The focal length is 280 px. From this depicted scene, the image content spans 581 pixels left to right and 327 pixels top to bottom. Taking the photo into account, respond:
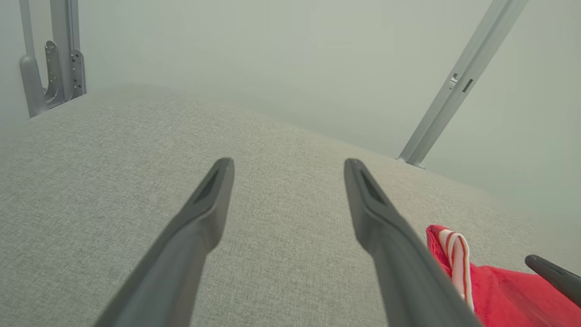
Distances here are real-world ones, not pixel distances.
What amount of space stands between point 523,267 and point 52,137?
21.89 inches

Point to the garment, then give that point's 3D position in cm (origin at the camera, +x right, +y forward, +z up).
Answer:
[514,303], at (20.4, 25.6, -12.8)

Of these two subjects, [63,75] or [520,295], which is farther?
[63,75]

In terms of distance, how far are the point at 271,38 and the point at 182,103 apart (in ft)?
1.153

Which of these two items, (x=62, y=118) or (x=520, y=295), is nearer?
(x=520, y=295)

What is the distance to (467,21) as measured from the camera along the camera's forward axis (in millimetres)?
615

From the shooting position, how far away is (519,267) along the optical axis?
32.8 cm

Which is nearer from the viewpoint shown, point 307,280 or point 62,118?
point 307,280

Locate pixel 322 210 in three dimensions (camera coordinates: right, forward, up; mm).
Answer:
(34, 303, -50)

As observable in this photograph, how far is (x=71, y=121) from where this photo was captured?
316 millimetres

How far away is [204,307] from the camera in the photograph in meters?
0.193

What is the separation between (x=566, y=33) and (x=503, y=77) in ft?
0.497

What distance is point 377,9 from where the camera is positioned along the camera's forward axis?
621 mm

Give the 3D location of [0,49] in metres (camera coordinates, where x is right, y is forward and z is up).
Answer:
(-0.629, 0.539, 0.247)

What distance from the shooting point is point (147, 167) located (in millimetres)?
280

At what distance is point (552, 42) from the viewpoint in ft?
2.038

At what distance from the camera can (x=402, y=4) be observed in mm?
610

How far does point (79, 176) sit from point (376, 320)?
28.9 cm
